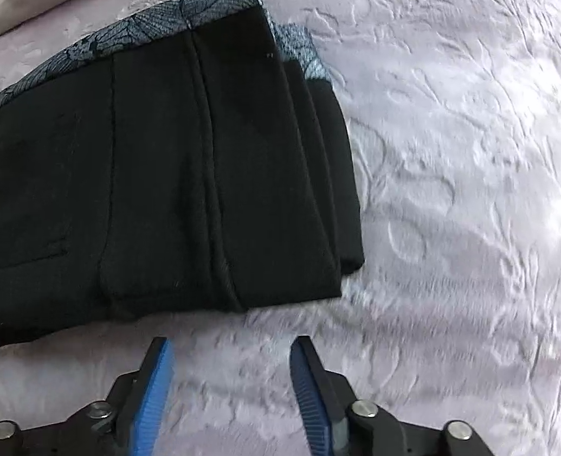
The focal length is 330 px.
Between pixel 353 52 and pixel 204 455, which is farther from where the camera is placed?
pixel 353 52

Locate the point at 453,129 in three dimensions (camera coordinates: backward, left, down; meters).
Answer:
(-0.184, -0.110, -0.063)

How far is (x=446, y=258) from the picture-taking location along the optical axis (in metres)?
0.162

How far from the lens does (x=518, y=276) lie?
150 millimetres

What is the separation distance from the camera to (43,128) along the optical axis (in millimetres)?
161

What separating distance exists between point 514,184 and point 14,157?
31.0 cm

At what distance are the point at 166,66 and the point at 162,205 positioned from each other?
84 mm

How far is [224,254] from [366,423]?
83 millimetres

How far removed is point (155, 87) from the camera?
16.0 centimetres

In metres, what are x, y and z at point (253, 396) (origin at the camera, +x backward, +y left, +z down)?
(-0.163, 0.013, 0.090)

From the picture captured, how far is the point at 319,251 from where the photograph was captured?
12.8 centimetres

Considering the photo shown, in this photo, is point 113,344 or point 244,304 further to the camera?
point 113,344

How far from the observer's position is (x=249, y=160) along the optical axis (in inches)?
5.69

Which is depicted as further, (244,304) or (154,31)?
(154,31)

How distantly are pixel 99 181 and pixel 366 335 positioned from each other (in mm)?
157

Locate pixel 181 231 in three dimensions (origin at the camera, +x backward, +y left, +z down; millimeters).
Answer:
(-136, 41, 1)

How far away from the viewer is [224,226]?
5.27 inches

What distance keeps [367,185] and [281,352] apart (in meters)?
0.103

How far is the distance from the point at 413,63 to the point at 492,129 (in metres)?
0.069

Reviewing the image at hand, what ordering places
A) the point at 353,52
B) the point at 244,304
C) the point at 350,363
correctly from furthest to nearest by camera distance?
the point at 353,52, the point at 350,363, the point at 244,304

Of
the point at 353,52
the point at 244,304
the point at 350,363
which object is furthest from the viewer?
the point at 353,52

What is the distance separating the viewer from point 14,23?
0.260m

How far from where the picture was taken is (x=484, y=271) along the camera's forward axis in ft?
0.507
